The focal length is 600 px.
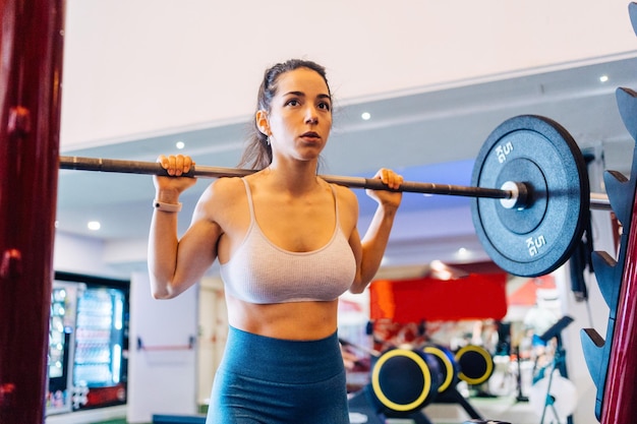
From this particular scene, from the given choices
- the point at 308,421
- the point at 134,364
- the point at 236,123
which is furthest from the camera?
the point at 134,364

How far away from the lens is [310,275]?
1330 millimetres

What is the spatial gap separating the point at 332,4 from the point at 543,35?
1.24 metres

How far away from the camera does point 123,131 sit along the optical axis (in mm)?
4156

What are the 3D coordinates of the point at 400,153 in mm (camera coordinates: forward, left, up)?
(4555, -623, 449)

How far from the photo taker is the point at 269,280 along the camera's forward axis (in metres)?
1.30

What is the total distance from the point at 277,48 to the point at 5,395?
3.56 metres

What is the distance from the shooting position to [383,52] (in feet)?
11.4

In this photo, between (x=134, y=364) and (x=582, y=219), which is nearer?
(x=582, y=219)

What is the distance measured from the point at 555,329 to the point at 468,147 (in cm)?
171

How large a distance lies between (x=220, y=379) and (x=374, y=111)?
8.69ft

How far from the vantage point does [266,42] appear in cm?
379

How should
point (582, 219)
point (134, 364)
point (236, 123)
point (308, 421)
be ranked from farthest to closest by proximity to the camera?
point (134, 364)
point (236, 123)
point (582, 219)
point (308, 421)

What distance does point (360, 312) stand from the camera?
10422mm

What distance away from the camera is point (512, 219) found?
2086 mm

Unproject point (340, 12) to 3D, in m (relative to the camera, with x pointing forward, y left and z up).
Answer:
(3.60, -0.13, 1.20)

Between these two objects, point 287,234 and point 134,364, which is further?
point 134,364

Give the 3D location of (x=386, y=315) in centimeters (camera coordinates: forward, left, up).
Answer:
(940, -106, -163)

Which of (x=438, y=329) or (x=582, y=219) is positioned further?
(x=438, y=329)

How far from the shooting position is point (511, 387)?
8.81m

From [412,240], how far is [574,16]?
4.67 meters

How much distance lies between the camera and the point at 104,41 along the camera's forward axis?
4.26 m

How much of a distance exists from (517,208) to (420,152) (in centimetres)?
250
